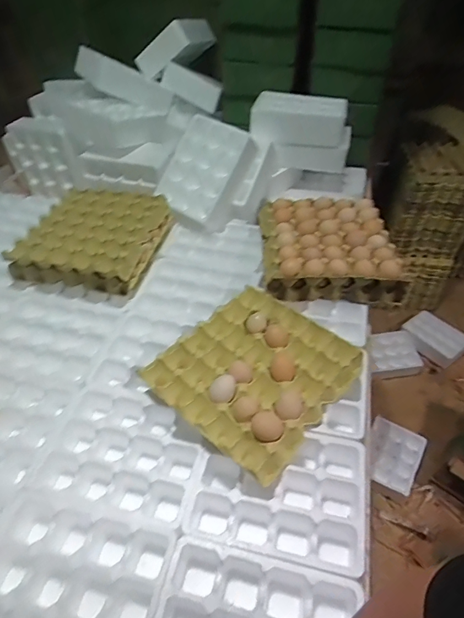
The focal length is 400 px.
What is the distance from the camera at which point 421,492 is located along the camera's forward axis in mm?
1422

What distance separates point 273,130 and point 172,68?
1.606 ft

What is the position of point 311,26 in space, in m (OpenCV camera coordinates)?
(0.213, -0.757, 1.068)

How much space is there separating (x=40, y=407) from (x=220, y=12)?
123.4cm

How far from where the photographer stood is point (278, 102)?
118.6 centimetres

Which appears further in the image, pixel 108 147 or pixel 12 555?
pixel 108 147

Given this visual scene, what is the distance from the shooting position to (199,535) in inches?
21.13

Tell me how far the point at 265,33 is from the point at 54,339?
1.039 meters

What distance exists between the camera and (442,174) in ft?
6.031

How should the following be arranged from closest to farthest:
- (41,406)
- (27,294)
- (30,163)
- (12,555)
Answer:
1. (12,555)
2. (41,406)
3. (27,294)
4. (30,163)

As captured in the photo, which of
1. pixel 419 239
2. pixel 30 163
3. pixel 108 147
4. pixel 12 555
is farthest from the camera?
pixel 419 239

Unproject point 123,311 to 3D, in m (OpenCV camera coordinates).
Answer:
(-0.230, 0.005, 0.842)

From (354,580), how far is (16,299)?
81.6 cm

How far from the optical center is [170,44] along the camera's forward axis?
1.263m

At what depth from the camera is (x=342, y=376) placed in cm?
66.4

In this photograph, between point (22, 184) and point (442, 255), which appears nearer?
point (22, 184)

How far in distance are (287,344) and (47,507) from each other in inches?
17.78

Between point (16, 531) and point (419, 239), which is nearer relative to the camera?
point (16, 531)

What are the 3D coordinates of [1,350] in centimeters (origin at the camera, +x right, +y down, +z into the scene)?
(-44.1, 8.0, 76.3)

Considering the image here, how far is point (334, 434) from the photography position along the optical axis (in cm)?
62.4

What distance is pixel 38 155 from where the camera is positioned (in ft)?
3.993

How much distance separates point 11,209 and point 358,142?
109.3cm

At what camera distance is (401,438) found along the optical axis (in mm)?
1575
